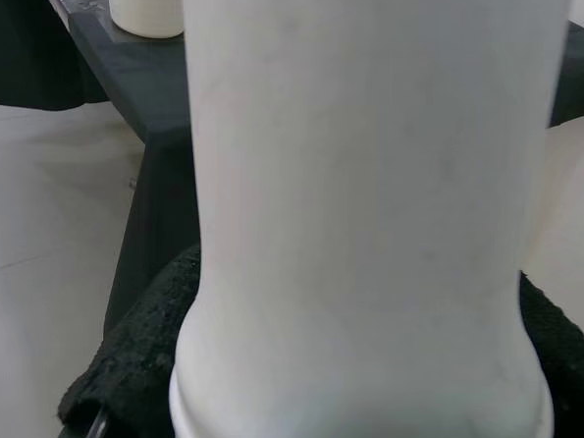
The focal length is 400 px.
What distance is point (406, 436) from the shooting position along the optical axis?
0.056 m

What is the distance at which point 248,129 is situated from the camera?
2.33 inches

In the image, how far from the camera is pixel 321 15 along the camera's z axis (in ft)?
0.168

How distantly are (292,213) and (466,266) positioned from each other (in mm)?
28

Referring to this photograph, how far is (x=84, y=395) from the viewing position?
0.054 meters

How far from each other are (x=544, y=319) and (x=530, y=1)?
0.049 meters

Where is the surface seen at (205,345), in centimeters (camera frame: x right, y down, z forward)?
(-1.3, 1.9, 6.1)

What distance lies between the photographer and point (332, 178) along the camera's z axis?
56 millimetres

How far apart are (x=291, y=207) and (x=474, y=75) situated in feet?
0.099

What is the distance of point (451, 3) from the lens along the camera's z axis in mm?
49

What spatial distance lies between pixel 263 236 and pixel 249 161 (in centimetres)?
1.1

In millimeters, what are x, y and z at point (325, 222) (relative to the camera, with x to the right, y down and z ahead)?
(5, 1, 57)

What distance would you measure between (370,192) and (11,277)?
3.372 feet

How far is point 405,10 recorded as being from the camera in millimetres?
49

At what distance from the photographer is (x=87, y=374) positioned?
57mm

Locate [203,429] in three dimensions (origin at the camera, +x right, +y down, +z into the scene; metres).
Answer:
(-0.012, 0.030, 0.057)

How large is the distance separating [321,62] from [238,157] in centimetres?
1.9

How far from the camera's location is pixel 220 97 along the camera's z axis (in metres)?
0.062
